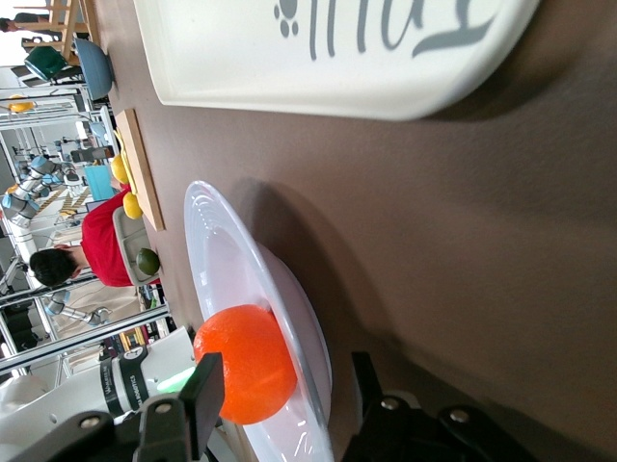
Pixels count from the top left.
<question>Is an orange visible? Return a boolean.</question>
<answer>true</answer>
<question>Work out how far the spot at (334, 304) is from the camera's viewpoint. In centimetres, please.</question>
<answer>It's 18.3 cm away.</answer>
